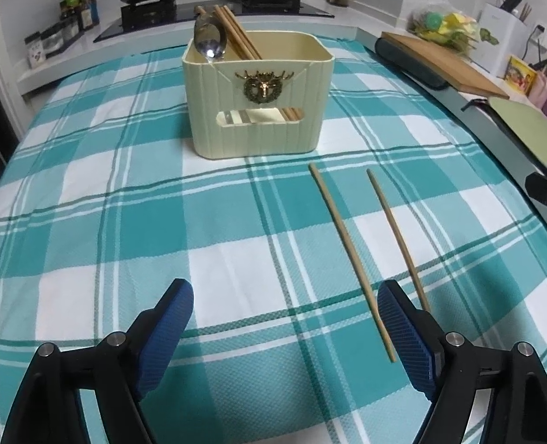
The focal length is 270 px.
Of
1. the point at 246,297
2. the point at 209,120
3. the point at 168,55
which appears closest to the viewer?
the point at 246,297

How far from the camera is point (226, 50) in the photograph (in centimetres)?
29.5

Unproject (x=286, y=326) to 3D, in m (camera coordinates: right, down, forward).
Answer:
(0.010, 0.084, 0.207)

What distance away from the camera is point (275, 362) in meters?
0.190

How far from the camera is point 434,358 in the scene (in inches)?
2.51

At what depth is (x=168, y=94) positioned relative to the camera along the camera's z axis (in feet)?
1.368

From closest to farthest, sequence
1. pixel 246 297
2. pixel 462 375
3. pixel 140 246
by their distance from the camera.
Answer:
pixel 462 375 < pixel 246 297 < pixel 140 246

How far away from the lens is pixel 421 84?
1.576ft

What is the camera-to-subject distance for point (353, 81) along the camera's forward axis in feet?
1.561

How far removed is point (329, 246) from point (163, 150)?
0.238 metres

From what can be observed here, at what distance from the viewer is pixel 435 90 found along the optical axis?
44.2 cm

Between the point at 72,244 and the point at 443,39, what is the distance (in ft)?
3.461

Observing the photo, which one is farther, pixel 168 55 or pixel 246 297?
pixel 168 55

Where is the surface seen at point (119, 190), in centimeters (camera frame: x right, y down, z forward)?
(-18.2, -3.5, 28.4)

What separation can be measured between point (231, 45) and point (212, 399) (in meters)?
0.381

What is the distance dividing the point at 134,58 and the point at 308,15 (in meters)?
0.530

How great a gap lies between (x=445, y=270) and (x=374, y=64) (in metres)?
0.568

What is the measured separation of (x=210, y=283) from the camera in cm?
22.7

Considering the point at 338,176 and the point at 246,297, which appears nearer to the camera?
the point at 246,297

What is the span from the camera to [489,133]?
1.152ft

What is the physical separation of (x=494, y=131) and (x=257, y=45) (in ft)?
1.369

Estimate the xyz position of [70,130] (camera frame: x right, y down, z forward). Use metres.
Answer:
(-0.353, -0.152, 0.357)

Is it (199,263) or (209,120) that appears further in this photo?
(209,120)
